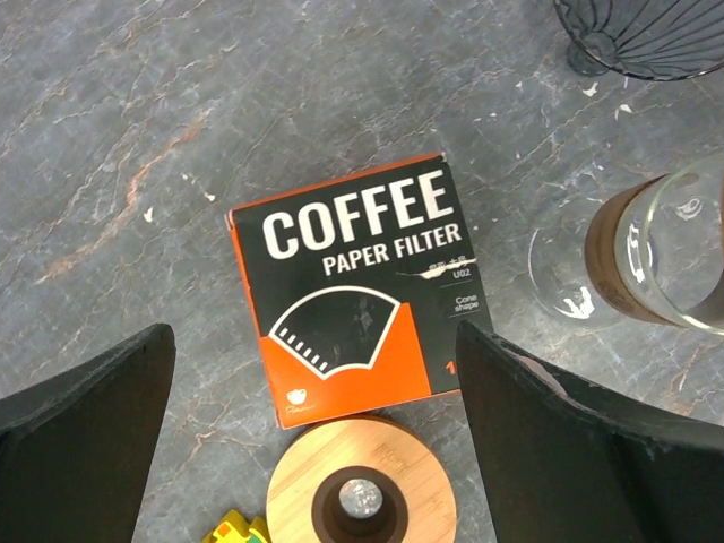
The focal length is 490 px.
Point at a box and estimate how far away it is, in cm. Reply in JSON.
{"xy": [359, 265], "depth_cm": 28.2}
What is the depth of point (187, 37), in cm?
35.4
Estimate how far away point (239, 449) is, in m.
0.343
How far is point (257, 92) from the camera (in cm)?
34.7
